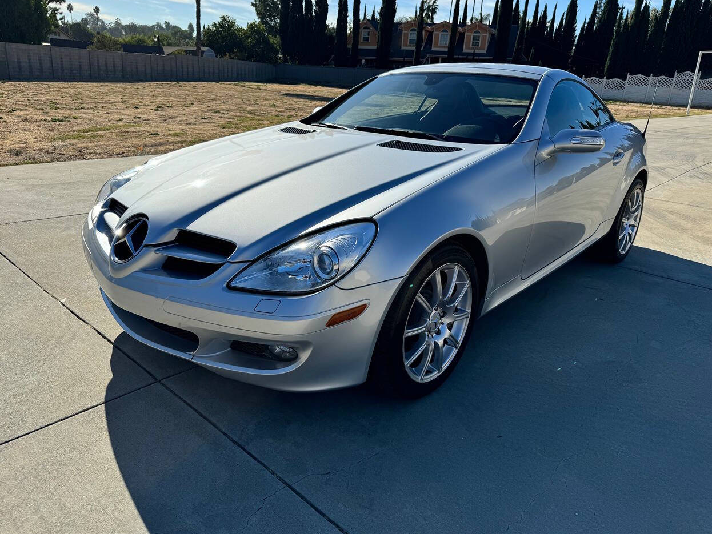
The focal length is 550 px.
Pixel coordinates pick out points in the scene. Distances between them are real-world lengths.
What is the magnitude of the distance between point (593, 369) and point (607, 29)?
5927 centimetres

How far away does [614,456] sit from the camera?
235 centimetres

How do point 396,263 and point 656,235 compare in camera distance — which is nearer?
point 396,263

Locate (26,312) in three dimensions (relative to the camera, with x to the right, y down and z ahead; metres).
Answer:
(-1.95, 0.27, 3.29)

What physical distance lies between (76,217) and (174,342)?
340 cm

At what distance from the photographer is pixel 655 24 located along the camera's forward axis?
1805 inches

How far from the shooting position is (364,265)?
7.09 feet

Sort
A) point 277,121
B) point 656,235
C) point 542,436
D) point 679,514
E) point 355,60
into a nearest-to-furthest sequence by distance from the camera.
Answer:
point 679,514 → point 542,436 → point 656,235 → point 277,121 → point 355,60

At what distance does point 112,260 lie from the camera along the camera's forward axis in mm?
2480

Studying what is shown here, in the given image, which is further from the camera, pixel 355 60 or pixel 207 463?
pixel 355 60

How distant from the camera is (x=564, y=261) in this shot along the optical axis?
372 centimetres

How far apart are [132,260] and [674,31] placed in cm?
5432

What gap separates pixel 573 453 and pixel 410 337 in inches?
33.3

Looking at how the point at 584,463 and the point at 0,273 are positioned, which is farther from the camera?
the point at 0,273

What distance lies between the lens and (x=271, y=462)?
2.21 m

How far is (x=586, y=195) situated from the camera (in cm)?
365

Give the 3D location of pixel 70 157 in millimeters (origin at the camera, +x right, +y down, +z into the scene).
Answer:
(-4441, -1698, 8625)

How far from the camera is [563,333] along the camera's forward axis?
3.43 m

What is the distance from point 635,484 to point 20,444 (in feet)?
8.09

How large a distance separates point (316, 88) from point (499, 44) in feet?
39.8

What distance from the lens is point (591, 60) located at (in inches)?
2149

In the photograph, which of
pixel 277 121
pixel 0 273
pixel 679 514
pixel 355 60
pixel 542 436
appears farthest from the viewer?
pixel 355 60

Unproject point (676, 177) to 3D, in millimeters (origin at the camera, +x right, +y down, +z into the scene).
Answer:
(5151, -1440, 8889)
